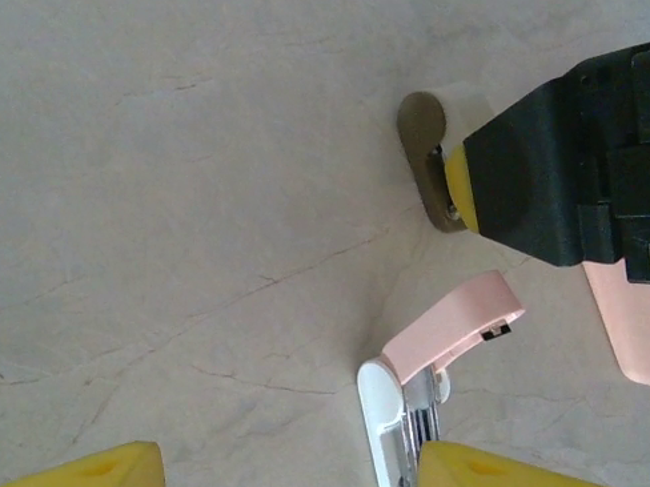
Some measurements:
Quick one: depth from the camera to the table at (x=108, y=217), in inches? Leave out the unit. 7
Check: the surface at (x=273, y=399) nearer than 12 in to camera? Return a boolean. true
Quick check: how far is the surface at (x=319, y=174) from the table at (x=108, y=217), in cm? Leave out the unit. 9
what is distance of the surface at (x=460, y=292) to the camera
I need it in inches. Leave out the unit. 7
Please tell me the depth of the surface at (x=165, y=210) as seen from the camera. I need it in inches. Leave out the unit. 7
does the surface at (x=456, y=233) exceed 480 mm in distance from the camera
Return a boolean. false
